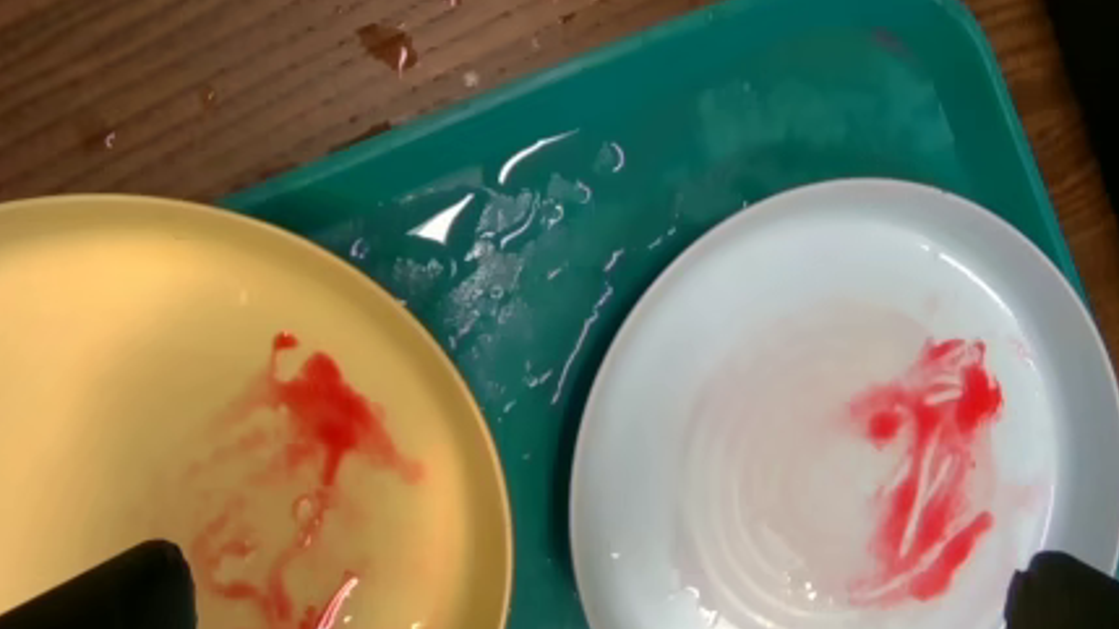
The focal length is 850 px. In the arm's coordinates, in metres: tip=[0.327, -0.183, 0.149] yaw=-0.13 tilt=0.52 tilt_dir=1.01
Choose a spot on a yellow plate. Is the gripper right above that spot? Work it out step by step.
Yellow plate: at (58, 392)
Spot straight below the gripper: (482, 427)
Gap right in the image ~ -0.104 m
Gap up in the image ~ 0.010 m
Image right, in the arm's axes = (cos(yaw), sin(yaw)) = (cos(-0.13), sin(-0.13)) = (0.992, -0.130)
Image up, in the arm's axes = (-sin(yaw), cos(yaw)) = (0.130, 0.992)
Move = gap right * image right + gap up * image up = -0.104 * (0.992, -0.130) + 0.010 * (0.130, 0.992) = (-0.102, 0.023) m
Target = tip + move = (0.327, -0.183) + (-0.102, 0.023) = (0.225, -0.160) m
Distance to move = sqrt((-0.102)**2 + 0.023**2) = 0.105 m
Lined up (within 0.02 m)? 0.105 >= 0.02, so no
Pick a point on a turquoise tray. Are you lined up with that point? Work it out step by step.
Turquoise tray: at (515, 210)
Spot straight below the gripper: (482, 427)
Gap right in the image ~ 0.011 m
Gap up in the image ~ 0.060 m
Image right, in the arm's axes = (cos(yaw), sin(yaw)) = (cos(-0.13), sin(-0.13)) = (0.992, -0.130)
Image up, in the arm's axes = (-sin(yaw), cos(yaw)) = (0.130, 0.992)
Move = gap right * image right + gap up * image up = 0.011 * (0.992, -0.130) + 0.060 * (0.130, 0.992) = (0.019, 0.058) m
Target = tip + move = (0.327, -0.183) + (0.019, 0.058) = (0.346, -0.125) m
Distance to move = sqrt(0.019**2 + 0.058**2) = 0.061 m
Lined up (within 0.02 m)? 0.061 >= 0.02, so no
